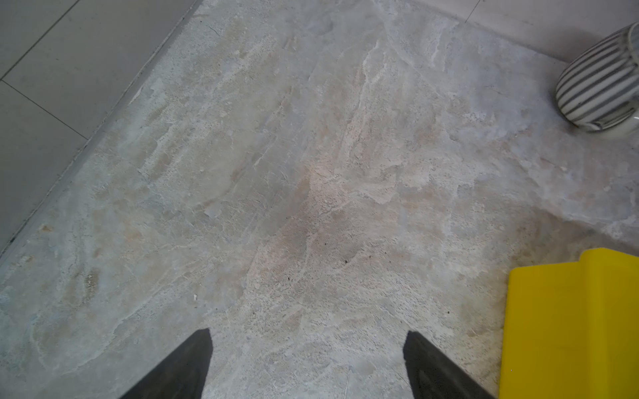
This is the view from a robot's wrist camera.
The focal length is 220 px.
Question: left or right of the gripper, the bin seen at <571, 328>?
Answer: right

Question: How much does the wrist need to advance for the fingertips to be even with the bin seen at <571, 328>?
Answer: 4.2 cm

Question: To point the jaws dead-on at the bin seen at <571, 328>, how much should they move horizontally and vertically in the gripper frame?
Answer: 18.5 cm right and 5.8 cm down

